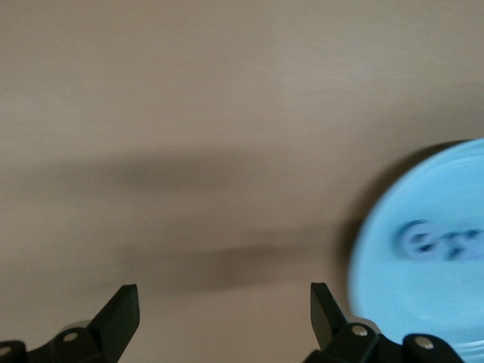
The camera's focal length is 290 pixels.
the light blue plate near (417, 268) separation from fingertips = 16.4cm
